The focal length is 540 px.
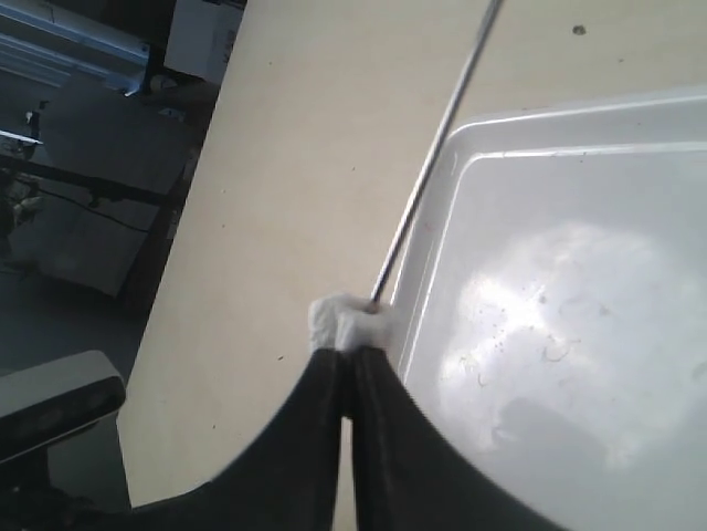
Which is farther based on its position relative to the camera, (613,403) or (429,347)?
(429,347)

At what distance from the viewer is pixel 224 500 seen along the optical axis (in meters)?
0.06

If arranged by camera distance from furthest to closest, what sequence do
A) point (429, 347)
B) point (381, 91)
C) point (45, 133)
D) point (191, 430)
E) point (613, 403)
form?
1. point (45, 133)
2. point (191, 430)
3. point (381, 91)
4. point (429, 347)
5. point (613, 403)

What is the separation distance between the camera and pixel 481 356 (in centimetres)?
23.8

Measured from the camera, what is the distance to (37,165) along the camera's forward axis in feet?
4.54

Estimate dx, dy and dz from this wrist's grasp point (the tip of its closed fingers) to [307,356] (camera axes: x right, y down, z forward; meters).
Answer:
(-0.030, 0.047, 0.257)

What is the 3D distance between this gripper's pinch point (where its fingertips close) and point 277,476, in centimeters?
5.1

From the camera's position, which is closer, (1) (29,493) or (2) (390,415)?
(2) (390,415)

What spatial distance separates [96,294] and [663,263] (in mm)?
1872

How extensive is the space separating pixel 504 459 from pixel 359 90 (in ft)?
0.95

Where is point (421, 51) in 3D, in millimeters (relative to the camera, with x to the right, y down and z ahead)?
(44, -123, 351)

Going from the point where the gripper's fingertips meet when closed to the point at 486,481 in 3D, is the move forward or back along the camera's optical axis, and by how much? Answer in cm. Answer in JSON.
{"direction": "back", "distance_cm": 4.9}

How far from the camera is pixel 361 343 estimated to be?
12.0 cm

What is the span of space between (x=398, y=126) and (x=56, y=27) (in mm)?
5015

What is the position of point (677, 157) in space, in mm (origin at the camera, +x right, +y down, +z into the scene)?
(109, -28, 184)

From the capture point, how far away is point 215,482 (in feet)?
0.23

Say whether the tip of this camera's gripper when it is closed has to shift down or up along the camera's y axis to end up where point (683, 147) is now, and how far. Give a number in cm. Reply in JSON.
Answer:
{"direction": "up", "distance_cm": 6.4}

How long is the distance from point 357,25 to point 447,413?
32.6cm

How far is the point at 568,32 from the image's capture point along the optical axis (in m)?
0.25

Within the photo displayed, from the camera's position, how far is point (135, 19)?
1701 millimetres

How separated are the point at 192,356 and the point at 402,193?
0.37 metres

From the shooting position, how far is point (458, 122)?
29.8 centimetres

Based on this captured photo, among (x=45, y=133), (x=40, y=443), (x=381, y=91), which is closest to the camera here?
(x=40, y=443)

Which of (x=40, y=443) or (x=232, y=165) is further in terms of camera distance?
(x=232, y=165)

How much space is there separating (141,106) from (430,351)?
1771 mm

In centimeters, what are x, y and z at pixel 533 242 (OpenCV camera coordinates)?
(7.6, 0.0, 22.9)

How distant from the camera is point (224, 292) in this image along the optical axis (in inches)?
22.12
